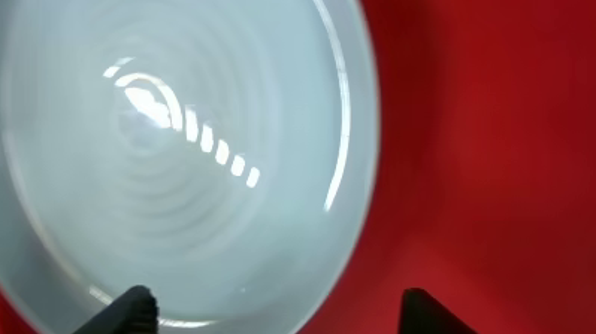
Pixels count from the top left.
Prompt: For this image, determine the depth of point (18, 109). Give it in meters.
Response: It's 0.207 m away.

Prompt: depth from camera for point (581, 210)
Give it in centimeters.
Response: It's 13.3 cm away.

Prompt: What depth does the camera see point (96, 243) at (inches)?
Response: Looks like 7.8 in.

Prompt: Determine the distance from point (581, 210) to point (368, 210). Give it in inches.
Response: It's about 2.3 in.

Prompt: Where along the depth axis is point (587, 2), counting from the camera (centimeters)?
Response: Around 12.4 cm.

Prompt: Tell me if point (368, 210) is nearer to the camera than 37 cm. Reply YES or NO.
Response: YES.

